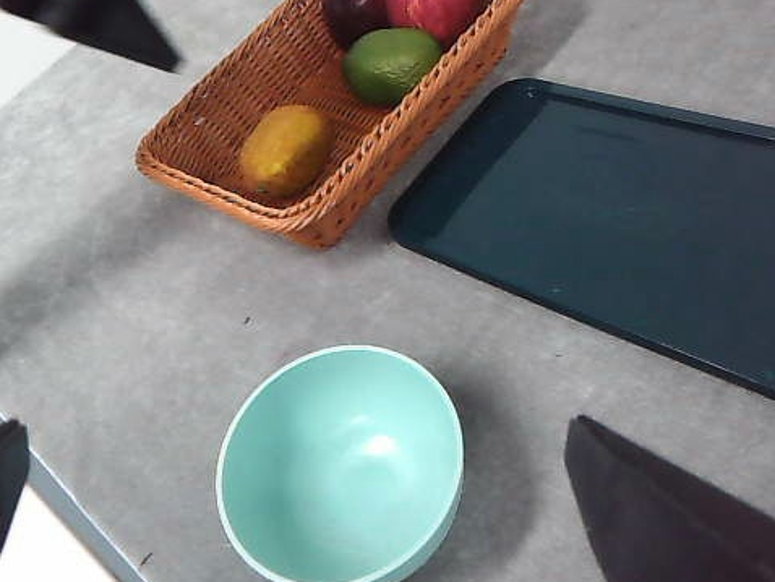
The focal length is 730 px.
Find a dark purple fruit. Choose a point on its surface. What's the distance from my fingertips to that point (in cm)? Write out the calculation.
Where the fingertips would meet: at (302, 441), depth: about 12.3 cm
Dark purple fruit: at (357, 2), depth: about 55.6 cm
Ahead = object depth - fingertip depth = 55.6 - 12.3 = 43.3 cm
Right of the fingertips: about 4.5 cm
Down from the fingertips: about -23.0 cm
Total distance = sqrt(ahead^2 + right^2 + down^2) = sqrt(43.3^2 + 4.5^2 + (-23.0)^2) = 49.2 cm
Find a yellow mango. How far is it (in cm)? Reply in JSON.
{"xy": [284, 148], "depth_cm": 50.4}
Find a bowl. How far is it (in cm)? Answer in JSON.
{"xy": [341, 470], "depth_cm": 38.8}
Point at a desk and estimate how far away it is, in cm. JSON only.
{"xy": [91, 286], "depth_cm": 56.6}
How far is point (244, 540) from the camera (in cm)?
33.1
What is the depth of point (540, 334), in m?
0.402
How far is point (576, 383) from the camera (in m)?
0.377
